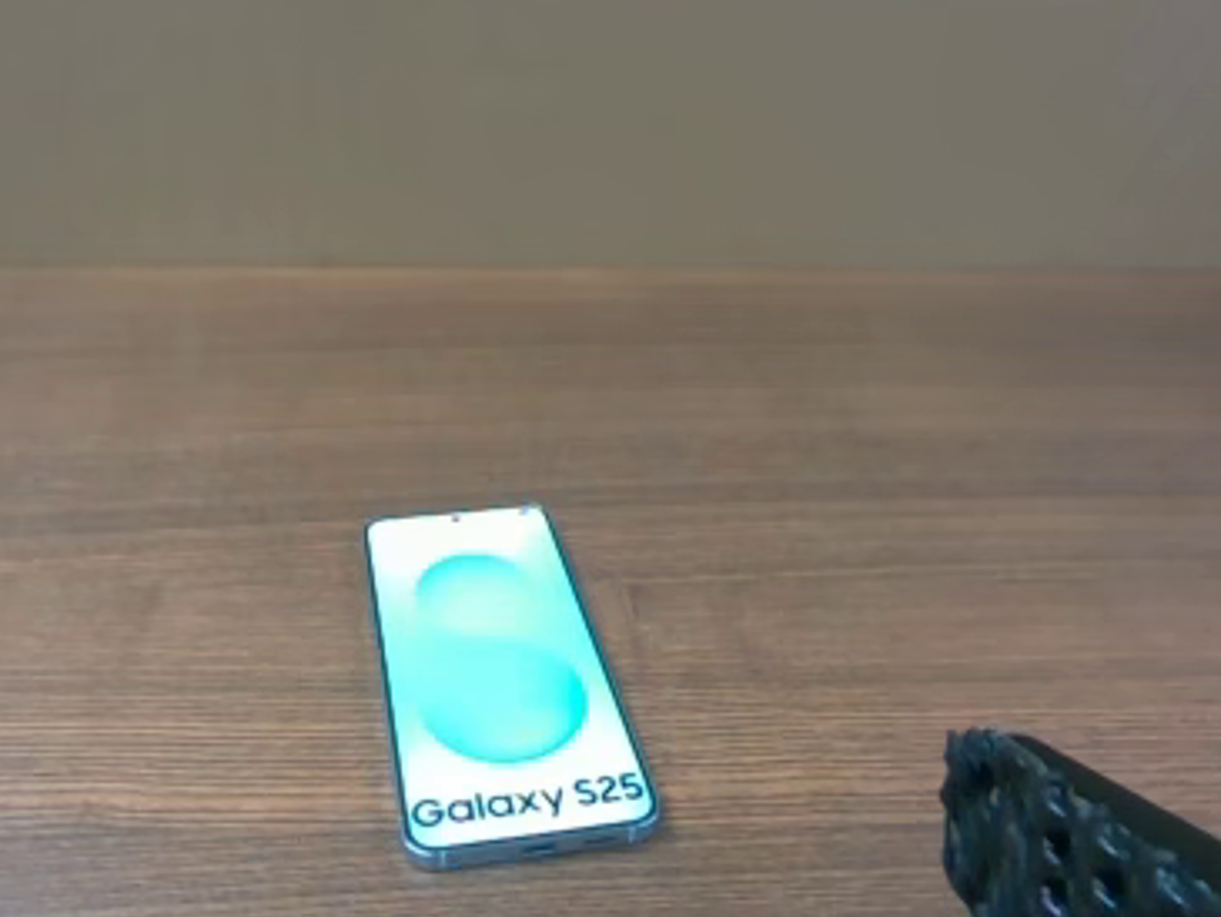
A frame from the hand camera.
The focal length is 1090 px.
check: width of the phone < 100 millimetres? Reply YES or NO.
YES
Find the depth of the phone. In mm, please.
299
